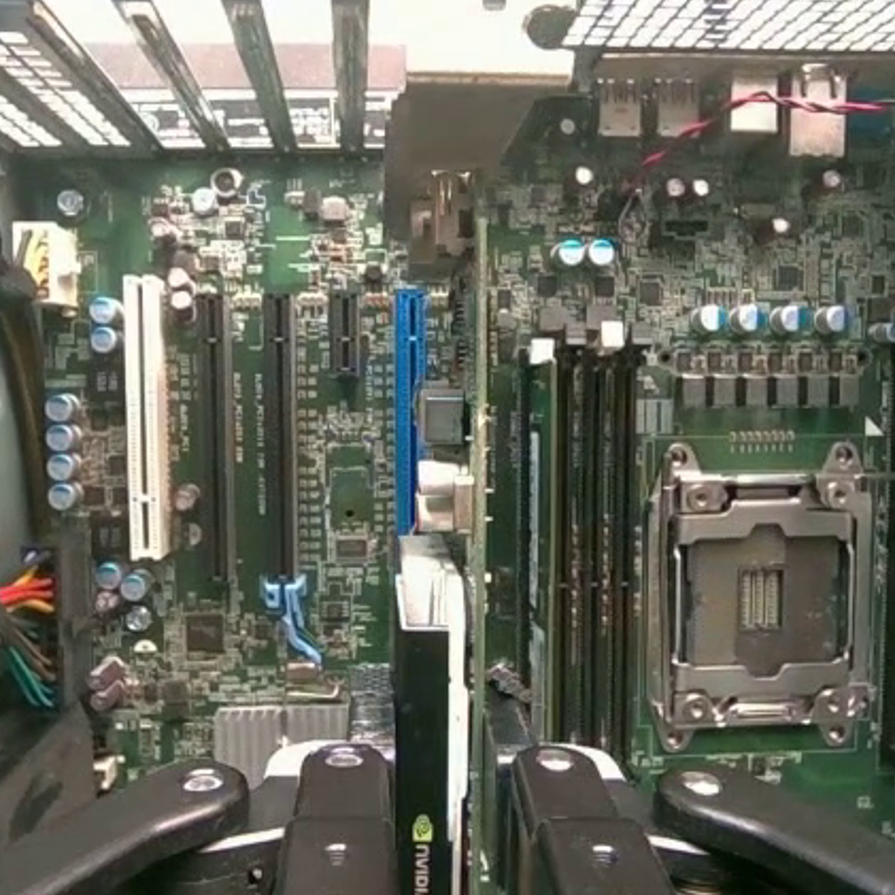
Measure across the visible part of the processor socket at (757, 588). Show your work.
Physical size ≈ 8.4 cm
Opposite edges: (756, 474), (760, 727)
Size in the image = √((760 − 756)² + (727 − 474)²) = 253 px
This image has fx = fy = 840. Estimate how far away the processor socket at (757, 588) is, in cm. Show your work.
Depth = focal length × physical size / size in the image = 840 × 8.4 / 253 = 27.9 cm
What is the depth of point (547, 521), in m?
0.266
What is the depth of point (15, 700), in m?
0.228
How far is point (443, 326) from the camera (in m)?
0.268
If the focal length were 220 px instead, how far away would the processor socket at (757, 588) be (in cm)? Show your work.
Depth = focal length × physical size / size in the image = 220 × 8.4 / 253 = 7.3 cm
